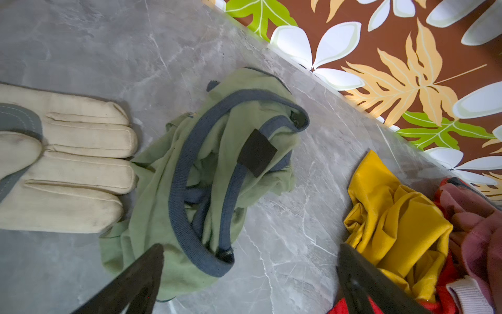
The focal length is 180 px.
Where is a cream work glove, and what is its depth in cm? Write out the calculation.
Location: (67, 134)
Endpoints: (64, 231), (69, 95)
Size in the image = sqrt((69 - 64)^2 + (231 - 95)^2) = 136 px
Real size: about 14.0 cm
Depth = focal length * real size / size in the image = 180 * 14.0 / 136 = 18.5 cm
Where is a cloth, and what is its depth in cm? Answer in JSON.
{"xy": [398, 227], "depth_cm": 27.3}
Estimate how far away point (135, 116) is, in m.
0.23
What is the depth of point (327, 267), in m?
0.27
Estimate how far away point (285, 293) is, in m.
0.24
